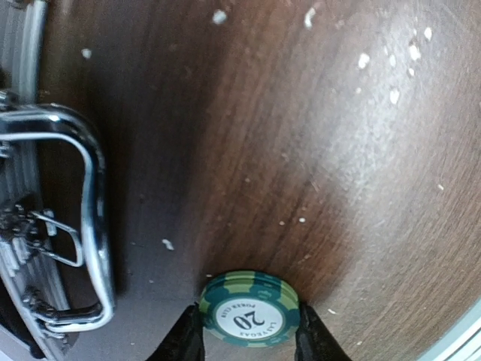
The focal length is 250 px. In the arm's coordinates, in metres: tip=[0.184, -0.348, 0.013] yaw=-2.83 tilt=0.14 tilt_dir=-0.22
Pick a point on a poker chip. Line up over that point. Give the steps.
Poker chip: pixel (249, 307)
Spot straight below the gripper: (249, 319)
Offset right in the picture ≈ 0.000 m
Offset up in the picture ≈ 0.015 m
Picture right, in the arm's axes = (cos(yaw), sin(yaw)) = (cos(-2.83), sin(-2.83)) = (-0.952, -0.307)
Picture up, in the arm's axes = (-sin(yaw), cos(yaw)) = (0.307, -0.952)
Move = offset right × picture right + offset up × picture up = 0.000 × (-0.952, -0.307) + 0.015 × (0.307, -0.952) = (0.005, -0.014) m
Target = tip + move = (0.184, -0.348) + (0.005, -0.014) = (0.189, -0.362) m
Length of the move = √(0.005² + (-0.014)²) = 0.015 m
Already lined up (within 0.02 m)? 0.015 < 0.02, so yes
